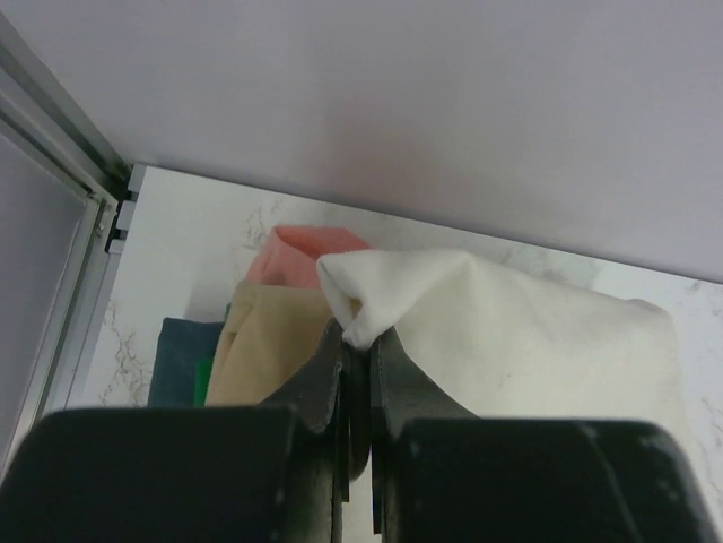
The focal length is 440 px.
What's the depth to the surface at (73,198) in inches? Roughly 12.0 inches
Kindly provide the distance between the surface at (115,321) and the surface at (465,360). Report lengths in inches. Roughly 9.1 inches
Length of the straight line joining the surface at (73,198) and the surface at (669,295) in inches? Roughly 18.2 inches
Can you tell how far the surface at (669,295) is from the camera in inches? Roughly 14.3 inches
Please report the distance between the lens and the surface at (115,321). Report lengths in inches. Roughly 11.3 inches
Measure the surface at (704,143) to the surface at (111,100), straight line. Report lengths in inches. Roughly 11.6 inches
